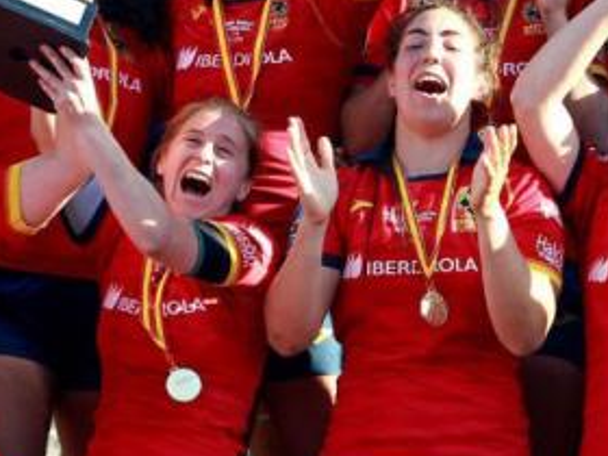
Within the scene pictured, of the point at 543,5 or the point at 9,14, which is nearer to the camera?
the point at 9,14

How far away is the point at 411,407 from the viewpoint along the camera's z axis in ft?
36.3

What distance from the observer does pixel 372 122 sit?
484 inches

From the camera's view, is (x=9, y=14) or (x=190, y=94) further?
(x=190, y=94)

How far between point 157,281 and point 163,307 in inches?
3.2

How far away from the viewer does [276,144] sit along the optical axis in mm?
12039

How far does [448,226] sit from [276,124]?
1002 millimetres

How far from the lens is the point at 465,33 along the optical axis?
11616 mm

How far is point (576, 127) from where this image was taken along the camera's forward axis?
39.9 ft

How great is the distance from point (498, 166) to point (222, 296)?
1076mm

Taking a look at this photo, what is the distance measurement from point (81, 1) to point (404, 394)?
3.93 feet

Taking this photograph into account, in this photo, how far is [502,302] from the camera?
35.8 ft

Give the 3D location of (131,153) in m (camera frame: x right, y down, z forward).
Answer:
(-0.42, -0.18, 12.45)

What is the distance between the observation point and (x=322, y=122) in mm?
12416

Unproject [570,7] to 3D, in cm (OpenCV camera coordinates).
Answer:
(65, -54, 1247)

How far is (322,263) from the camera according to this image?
1136 centimetres

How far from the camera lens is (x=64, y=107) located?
10.8 metres

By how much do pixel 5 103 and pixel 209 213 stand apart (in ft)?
3.45

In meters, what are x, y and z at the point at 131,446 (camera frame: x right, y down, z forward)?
(-0.38, 0.48, 11.26)

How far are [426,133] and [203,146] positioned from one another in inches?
20.2
